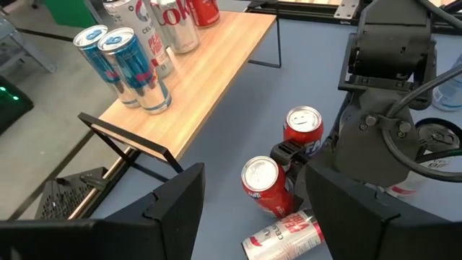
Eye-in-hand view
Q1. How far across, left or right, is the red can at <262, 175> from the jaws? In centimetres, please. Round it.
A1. right by 3cm

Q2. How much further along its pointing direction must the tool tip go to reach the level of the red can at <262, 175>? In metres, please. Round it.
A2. approximately 0.18m

